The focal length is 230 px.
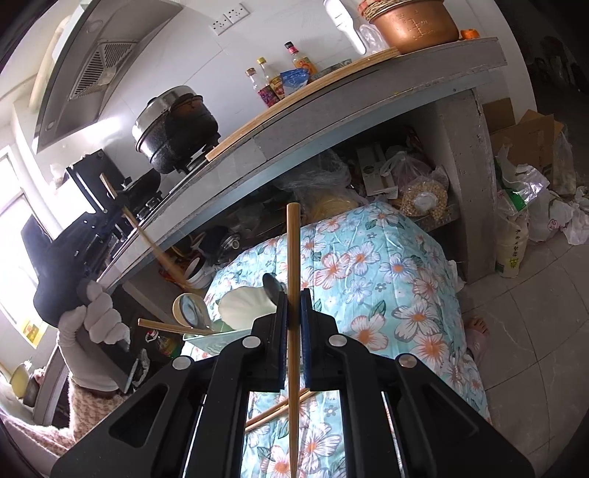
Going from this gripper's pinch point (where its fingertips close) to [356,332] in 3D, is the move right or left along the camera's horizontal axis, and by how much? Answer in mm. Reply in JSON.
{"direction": "right", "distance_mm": 90}

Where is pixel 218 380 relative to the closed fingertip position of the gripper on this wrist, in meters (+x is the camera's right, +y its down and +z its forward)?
(-0.024, 0.007, -0.070)

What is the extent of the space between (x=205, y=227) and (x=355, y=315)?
1.14 meters

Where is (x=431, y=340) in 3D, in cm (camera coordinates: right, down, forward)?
(17.5, 12.2, 22.6)

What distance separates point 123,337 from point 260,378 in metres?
0.21

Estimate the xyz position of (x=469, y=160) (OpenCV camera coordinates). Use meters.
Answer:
(0.429, -0.199, 0.395)

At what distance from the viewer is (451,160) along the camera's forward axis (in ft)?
1.39

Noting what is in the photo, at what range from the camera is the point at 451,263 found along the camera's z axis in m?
0.49

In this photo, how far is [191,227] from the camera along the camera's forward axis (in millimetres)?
599

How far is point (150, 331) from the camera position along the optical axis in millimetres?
1118

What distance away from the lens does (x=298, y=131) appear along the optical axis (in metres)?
0.38

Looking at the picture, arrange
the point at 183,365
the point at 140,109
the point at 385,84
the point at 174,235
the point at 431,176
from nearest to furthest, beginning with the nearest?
the point at 183,365
the point at 385,84
the point at 431,176
the point at 174,235
the point at 140,109

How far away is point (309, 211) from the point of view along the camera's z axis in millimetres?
723

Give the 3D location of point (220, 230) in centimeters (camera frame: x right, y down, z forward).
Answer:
(-40.8, -7.3, 125.0)

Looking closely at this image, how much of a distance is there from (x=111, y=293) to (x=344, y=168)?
132.8cm

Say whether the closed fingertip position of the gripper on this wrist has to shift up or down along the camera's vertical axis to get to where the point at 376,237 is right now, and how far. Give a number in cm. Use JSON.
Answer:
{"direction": "up", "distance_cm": 4.7}

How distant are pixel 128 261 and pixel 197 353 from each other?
1.666ft

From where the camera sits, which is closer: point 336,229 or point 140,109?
point 336,229

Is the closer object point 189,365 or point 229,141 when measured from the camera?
point 189,365

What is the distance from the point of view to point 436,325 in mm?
243

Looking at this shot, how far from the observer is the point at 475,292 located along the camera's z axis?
607 mm

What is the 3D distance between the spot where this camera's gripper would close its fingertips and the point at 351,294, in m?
0.24

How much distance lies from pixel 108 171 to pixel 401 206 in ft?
5.05

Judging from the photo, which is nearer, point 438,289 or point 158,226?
point 438,289

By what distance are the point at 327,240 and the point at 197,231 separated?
41.34 inches

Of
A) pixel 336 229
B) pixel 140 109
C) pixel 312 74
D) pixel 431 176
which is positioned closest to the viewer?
pixel 336 229

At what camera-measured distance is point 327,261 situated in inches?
16.63
